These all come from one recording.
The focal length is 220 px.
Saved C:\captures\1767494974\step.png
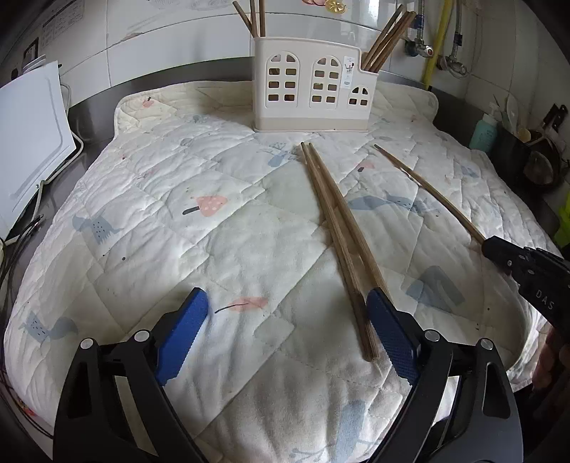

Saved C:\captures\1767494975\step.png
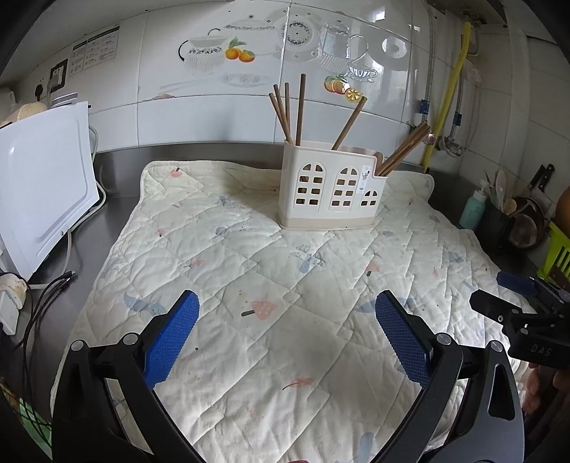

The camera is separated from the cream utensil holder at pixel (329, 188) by 35.0 centimeters.
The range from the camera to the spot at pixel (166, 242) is 30.5 centimeters.
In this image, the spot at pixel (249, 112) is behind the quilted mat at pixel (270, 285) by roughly 16.6 centimeters.
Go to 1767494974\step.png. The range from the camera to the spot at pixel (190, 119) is 34.8 centimeters.
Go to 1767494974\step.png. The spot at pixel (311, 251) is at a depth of 14.8 centimeters.
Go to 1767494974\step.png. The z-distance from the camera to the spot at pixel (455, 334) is 10.0 centimeters.
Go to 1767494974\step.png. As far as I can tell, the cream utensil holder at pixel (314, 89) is 26.1 centimeters from the camera.
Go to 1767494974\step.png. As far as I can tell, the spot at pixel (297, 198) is 18.7 centimeters from the camera.
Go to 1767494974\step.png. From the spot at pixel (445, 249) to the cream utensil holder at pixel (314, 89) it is 25.9 centimeters.
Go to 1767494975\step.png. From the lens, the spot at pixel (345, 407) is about 14.1 centimeters away.
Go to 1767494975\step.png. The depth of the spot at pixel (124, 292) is 20.9 centimeters.
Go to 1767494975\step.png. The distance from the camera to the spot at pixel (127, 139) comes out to 39.4 centimeters.
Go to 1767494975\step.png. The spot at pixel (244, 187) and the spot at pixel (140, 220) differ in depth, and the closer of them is the spot at pixel (140, 220).
